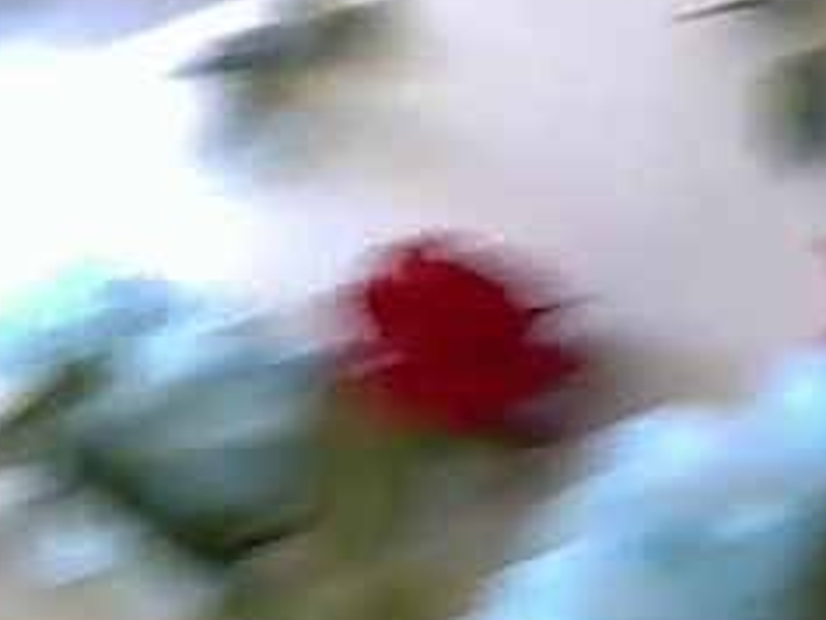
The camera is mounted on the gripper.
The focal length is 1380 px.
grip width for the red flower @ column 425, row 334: 0.069 m
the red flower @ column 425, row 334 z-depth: 0.435 m
